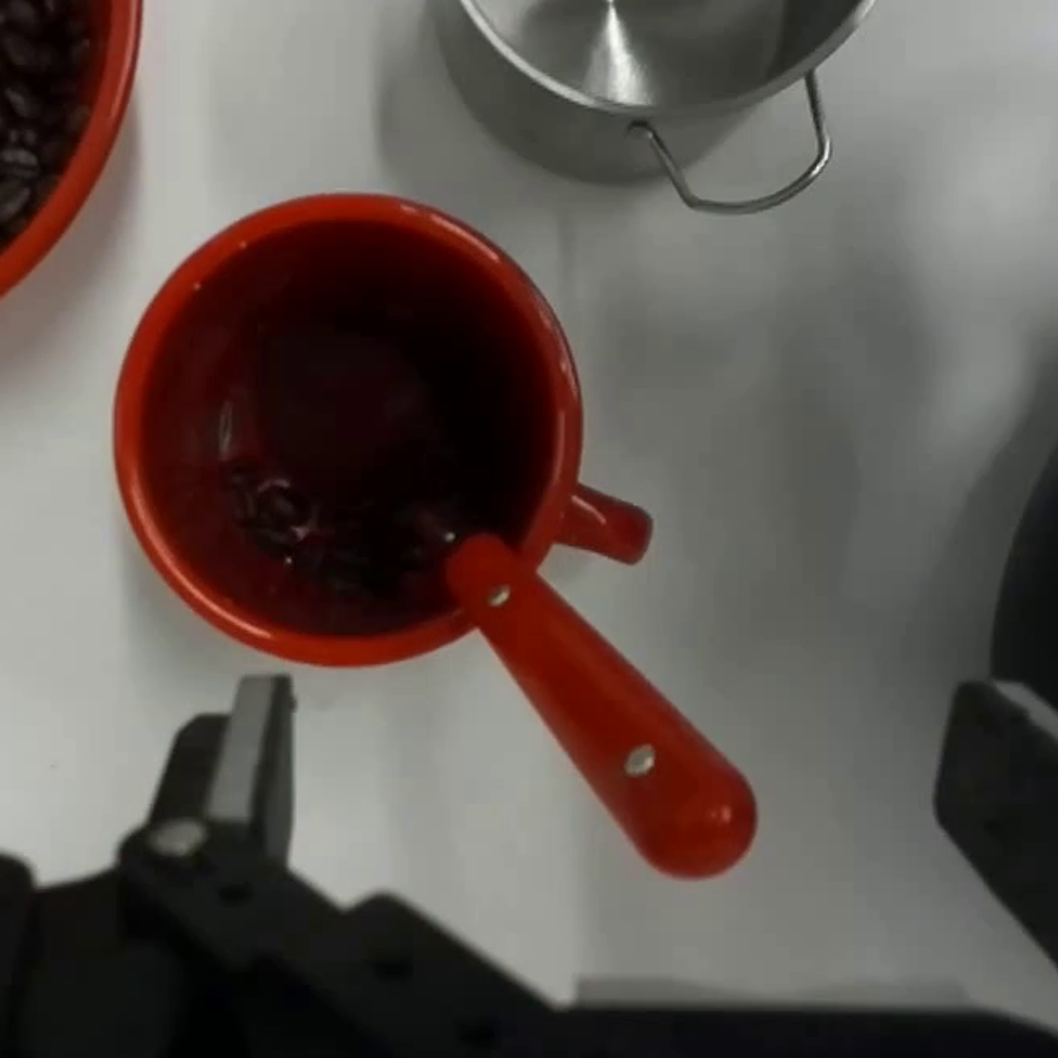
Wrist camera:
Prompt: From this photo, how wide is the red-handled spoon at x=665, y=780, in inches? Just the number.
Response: 0.6

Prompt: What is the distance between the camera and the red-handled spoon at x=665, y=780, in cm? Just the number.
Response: 16.4

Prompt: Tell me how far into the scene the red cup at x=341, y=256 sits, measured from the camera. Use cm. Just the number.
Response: 25.2

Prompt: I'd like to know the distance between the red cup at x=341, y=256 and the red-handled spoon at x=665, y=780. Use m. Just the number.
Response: 0.139

